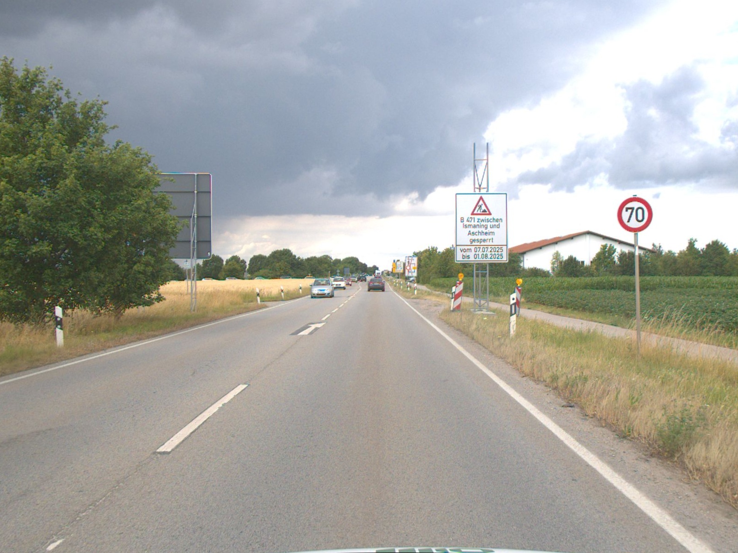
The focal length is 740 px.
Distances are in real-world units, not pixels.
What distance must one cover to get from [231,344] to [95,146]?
7.71 m

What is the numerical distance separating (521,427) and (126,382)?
6304 mm

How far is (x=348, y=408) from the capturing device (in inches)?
332

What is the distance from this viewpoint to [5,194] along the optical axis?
18.2 meters

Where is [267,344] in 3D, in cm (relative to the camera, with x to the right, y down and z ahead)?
(-226, 144, 1677)

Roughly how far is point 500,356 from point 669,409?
7.13 meters

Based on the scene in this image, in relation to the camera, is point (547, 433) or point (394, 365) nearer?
point (547, 433)

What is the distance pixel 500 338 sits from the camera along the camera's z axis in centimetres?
1561

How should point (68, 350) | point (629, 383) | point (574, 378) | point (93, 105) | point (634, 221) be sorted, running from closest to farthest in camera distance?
1. point (629, 383)
2. point (574, 378)
3. point (634, 221)
4. point (68, 350)
5. point (93, 105)

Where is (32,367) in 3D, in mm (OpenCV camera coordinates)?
(-5985, 1537, 13519)

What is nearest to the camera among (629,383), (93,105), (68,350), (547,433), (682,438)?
(682,438)

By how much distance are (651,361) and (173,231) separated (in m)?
19.0

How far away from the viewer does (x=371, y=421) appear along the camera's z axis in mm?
7758

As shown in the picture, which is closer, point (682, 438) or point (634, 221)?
point (682, 438)

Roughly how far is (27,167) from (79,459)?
14495 mm

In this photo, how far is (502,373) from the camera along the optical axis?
38.4 ft

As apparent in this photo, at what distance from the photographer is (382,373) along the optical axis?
11500 millimetres

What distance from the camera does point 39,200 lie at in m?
18.5

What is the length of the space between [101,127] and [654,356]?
16.3m

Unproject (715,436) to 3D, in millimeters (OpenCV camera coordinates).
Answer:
(2814, 1240, 5954)

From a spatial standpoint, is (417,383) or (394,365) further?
(394,365)

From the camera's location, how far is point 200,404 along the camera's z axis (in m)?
8.81

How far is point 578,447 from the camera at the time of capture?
6.63 meters
